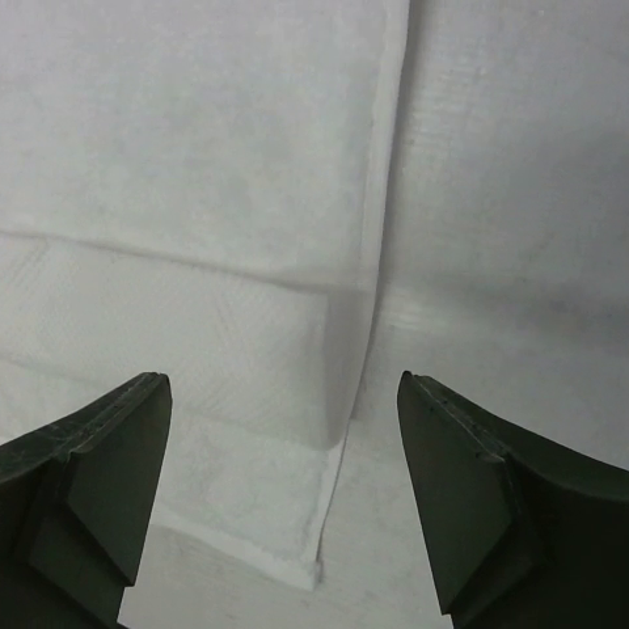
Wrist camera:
Question: From the camera, how far is the towel seen at (x=119, y=189)? Answer in m. Tell me briefly.
Answer: Somewhere near 0.245 meters.

Question: What lateral correction lines the TCP up with the towel seen at (x=119, y=189)? Answer in m. Tell me briefly.
Answer: Maybe 0.075 meters left.

